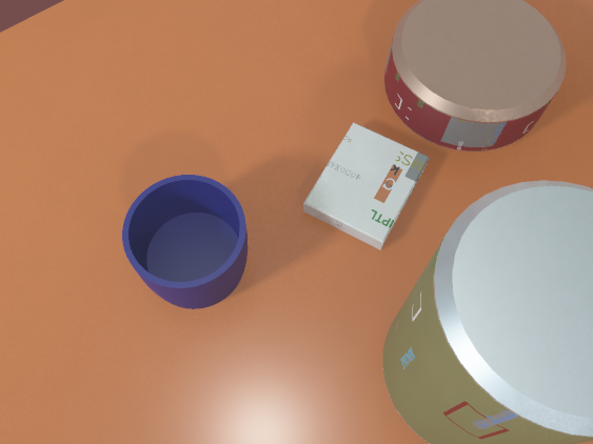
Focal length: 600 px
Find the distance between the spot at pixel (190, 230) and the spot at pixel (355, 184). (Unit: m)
0.083 m
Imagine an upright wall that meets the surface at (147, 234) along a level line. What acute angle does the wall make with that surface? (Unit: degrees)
6 deg
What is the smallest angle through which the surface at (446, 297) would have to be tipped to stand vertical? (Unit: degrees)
45 deg
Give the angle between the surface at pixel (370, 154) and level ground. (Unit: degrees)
0 deg
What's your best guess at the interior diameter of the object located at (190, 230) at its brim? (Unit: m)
0.047 m
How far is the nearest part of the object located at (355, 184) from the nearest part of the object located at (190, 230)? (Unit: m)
0.033 m
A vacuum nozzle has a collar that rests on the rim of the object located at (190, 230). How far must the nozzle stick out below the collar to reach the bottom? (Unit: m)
0.031 m
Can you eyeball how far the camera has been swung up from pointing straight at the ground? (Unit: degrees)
24 deg
